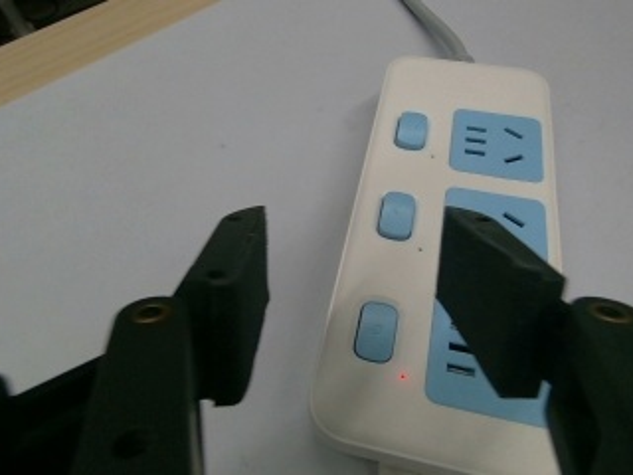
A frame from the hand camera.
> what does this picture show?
it shows a black two-jaw gripper held over a white power strip with blue switches and sockets on a light surface.
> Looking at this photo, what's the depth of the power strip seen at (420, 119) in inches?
6.8
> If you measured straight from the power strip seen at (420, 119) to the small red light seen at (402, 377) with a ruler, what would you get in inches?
4.0
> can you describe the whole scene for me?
a white power strip with blue switches and blue socket panels lies on a pale surface, with a grey cord coming out of its far end. the dark jaws of a gripper reach in from the bottom, one of them covering part of the sockets. a strip of light wood shows in the top left corner.
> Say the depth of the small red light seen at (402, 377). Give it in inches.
4.8
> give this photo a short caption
gripper over a white and blue power strip
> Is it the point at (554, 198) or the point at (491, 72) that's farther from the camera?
point at (491, 72)
